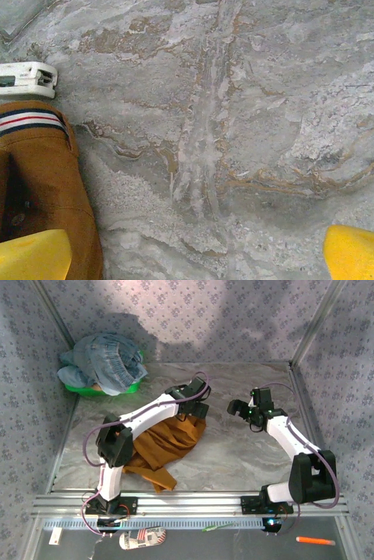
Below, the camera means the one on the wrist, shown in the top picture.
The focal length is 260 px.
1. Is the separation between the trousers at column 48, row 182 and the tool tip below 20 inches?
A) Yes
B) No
A) Yes
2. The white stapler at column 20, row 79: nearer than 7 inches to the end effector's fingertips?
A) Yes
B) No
B) No
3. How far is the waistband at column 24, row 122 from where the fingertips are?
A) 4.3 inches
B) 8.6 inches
B) 8.6 inches
